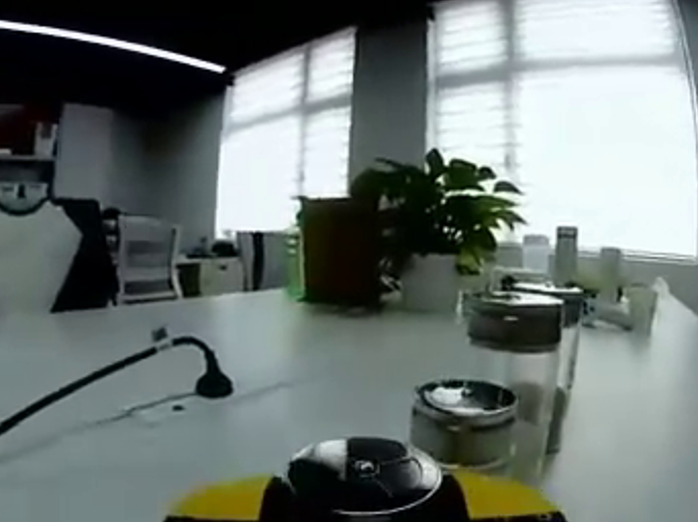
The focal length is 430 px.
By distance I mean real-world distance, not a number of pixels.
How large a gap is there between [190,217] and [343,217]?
3.92m

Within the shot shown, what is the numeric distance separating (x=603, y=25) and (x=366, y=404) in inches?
108.62

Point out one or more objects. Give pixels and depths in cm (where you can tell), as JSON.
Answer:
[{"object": "white table", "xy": [9, 496]}, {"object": "taller jar", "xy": [517, 355], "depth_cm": 20.3}]

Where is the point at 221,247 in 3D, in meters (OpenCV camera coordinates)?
(-1.076, -0.120, 3.518)

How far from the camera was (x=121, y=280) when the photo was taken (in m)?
2.51

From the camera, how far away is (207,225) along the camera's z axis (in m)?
4.33

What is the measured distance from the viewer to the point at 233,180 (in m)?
4.13

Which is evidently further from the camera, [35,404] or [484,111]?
[484,111]

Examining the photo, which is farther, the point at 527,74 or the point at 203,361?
the point at 527,74

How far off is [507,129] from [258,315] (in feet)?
7.22

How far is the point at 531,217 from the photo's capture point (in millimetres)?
2394

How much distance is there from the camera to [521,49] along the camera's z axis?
2374 mm

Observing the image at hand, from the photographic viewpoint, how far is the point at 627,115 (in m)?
1.99

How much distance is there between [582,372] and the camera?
47.3 cm

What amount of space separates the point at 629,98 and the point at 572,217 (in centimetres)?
81.6

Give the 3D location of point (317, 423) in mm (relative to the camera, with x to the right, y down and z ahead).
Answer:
(-27, 134, 338)

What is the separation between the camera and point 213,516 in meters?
0.07

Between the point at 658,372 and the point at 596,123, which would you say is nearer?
the point at 658,372
